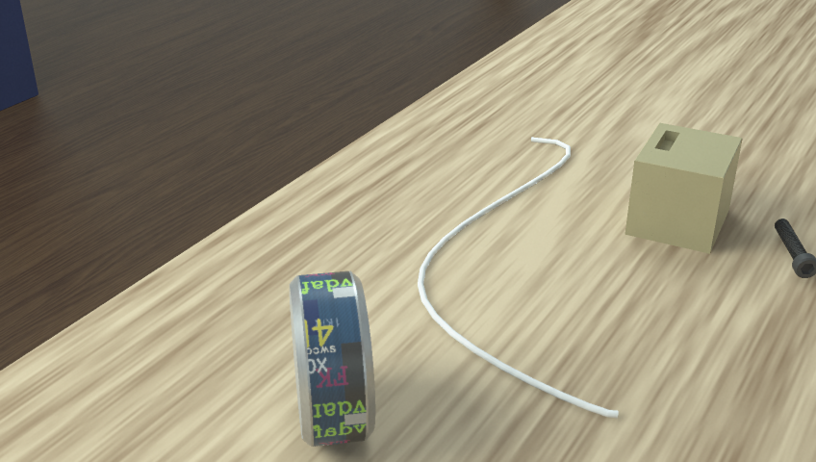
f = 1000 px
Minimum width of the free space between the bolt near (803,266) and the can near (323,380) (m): 0.293 m
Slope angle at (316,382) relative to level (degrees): 67°
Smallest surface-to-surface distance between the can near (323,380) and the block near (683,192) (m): 0.235 m
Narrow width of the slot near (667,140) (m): 0.010 m
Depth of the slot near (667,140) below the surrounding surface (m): 0.007 m
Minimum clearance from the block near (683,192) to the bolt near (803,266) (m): 0.033 m
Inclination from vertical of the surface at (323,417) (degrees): 2°
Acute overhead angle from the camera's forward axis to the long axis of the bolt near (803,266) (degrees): 2°
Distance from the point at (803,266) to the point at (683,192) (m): 0.087 m
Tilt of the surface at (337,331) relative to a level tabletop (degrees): 37°
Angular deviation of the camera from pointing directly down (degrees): 60°
